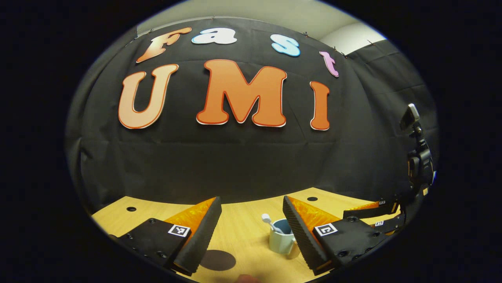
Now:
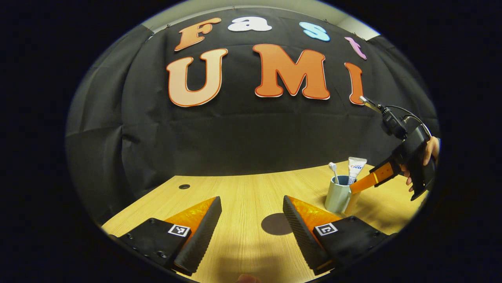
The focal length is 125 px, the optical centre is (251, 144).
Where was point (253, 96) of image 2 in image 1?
[194, 123]
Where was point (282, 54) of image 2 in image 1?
[236, 72]
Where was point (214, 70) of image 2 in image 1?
[159, 90]
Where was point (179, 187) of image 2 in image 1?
[127, 208]
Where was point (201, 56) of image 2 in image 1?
[153, 71]
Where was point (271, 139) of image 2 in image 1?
[212, 171]
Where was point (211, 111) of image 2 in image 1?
[152, 137]
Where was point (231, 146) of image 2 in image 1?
[170, 175]
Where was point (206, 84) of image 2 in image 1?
[150, 105]
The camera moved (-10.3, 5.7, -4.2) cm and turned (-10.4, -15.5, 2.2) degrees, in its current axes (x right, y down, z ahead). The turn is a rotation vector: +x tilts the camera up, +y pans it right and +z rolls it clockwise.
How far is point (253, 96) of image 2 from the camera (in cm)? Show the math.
Same point in image 1: (194, 123)
Lens distortion: too large to triangulate
Depth ≈ 47.0 cm
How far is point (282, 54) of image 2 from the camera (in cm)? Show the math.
Same point in image 1: (236, 72)
Lens distortion: too large to triangulate
Depth ≈ 41.2 cm
